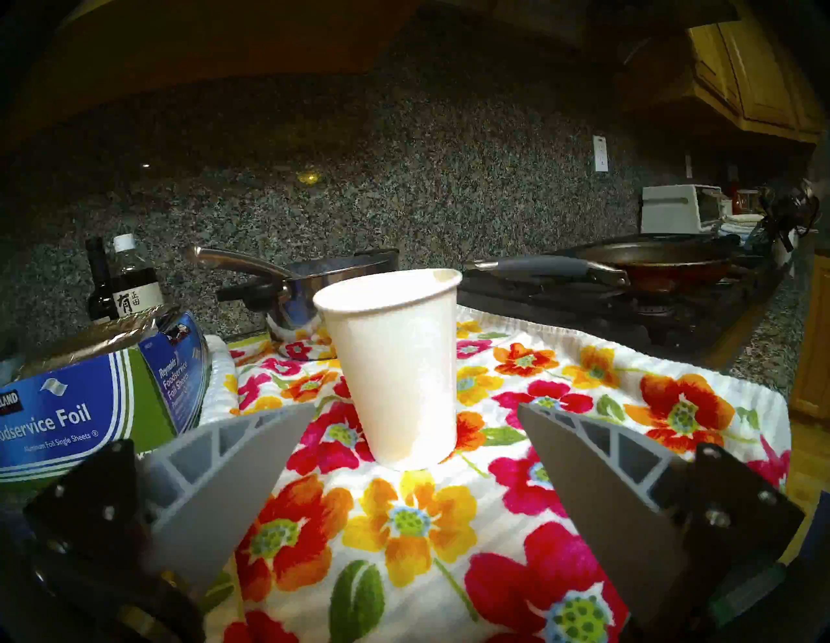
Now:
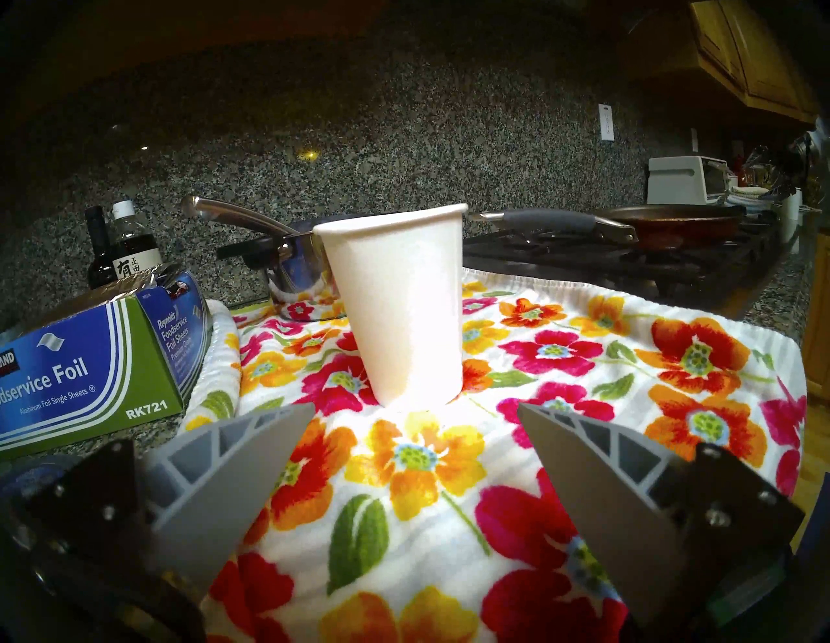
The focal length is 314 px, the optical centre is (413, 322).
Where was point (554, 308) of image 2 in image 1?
[547, 354]
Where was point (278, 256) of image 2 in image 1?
[278, 299]
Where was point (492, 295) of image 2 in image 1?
[487, 337]
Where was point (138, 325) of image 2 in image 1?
[140, 374]
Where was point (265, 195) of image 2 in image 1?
[265, 229]
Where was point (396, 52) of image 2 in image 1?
[395, 89]
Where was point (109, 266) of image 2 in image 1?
[109, 298]
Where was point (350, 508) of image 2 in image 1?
[348, 574]
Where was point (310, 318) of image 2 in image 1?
[308, 357]
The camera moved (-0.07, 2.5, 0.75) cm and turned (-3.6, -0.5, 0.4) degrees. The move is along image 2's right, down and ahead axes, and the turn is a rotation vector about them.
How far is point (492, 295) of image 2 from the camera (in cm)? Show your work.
Match in image 1: (487, 337)
Lens distortion: small
Corrected for the turn = (487, 337) rotated by (3.6, 0.5, -0.4) degrees = (490, 317)
Parallax in y = 317 − 295 = 22 px
Pixels from centre = 317 − 322 = -5 px
Depth = (focal length × move down − pixels from centre × move ahead) / parallax = (314 × 2.5 − (-5) × 0.75) / 22 = (785 − (-3.75)) / 22 = 788.75 / 22 = 35.9 cm
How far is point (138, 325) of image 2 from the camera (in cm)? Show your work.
Match in image 1: (140, 374)
Lens distortion: too large to triangulate
Estimated depth ≈ 19.6 cm
